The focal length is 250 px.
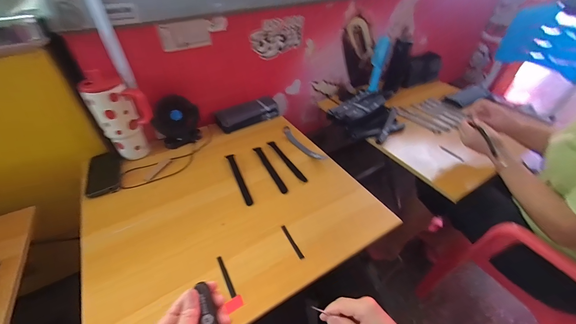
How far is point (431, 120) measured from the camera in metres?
0.96

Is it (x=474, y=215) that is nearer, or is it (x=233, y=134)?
(x=233, y=134)

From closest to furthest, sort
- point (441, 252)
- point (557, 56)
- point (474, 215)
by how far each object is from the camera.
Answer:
point (474, 215)
point (441, 252)
point (557, 56)

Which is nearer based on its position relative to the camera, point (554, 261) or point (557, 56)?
point (554, 261)

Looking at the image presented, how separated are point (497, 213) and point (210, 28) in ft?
3.42

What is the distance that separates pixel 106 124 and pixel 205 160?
25.1 centimetres

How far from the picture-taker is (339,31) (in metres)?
0.91

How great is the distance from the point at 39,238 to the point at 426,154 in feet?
4.23

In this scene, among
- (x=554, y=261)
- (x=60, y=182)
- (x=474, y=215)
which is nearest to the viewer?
(x=554, y=261)

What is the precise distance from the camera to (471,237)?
0.94 meters

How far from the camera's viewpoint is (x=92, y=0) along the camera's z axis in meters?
0.53

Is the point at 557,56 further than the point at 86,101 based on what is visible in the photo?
Yes

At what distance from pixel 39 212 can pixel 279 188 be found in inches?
28.46

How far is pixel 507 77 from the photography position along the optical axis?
1.25 m

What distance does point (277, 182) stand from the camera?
0.63 meters

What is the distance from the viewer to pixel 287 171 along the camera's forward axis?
0.66m

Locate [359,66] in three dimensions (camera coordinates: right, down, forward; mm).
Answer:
(295, -396, 1030)

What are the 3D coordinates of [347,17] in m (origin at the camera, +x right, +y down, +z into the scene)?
(0.212, -0.510, 0.880)

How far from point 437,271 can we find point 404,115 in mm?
654

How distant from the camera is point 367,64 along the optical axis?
100.8 centimetres

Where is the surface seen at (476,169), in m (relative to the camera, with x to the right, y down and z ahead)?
(0.571, 0.022, 0.753)

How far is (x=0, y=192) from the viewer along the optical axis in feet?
2.16

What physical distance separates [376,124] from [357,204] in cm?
50.5
